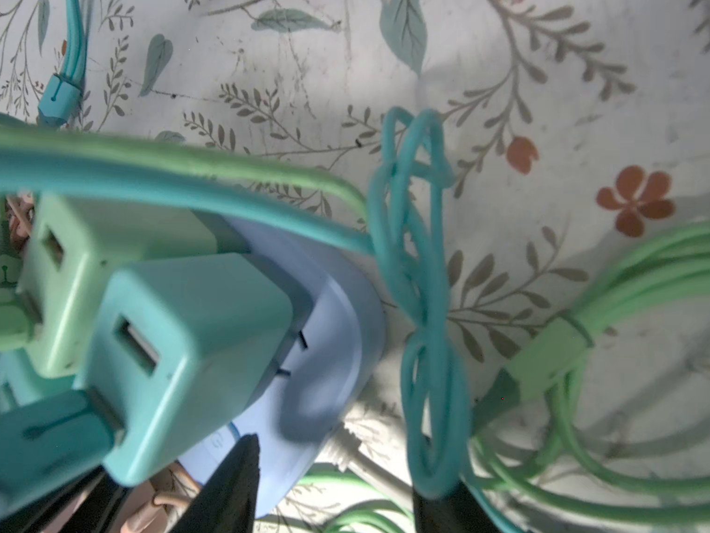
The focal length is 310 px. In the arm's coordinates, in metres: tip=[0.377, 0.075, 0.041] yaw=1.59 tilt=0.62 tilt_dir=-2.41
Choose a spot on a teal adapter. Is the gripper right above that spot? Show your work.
Teal adapter: pixel (151, 353)
Going straight down, the gripper lands at: (365, 410)
Error right in the image ~ -0.016 m
Error up in the image ~ 0.036 m
Image right, in the arm's axes = (cos(yaw), sin(yaw)) = (cos(1.59), sin(1.59)) = (-0.019, 1.000)
Image up, in the arm's axes = (-sin(yaw), cos(yaw)) = (-1.000, -0.019)
Move = error right * image right + error up * image up = -0.016 * (-0.019, 1.000) + 0.036 * (-1.000, -0.019) = (-0.036, -0.017) m
Goal = tip + move = (0.377, 0.075) + (-0.036, -0.017) = (0.341, 0.058) m
Distance to move = sqrt((-0.036)**2 + (-0.017)**2) = 0.040 m
Lined up (within 0.02 m)? 0.040 >= 0.02, so no
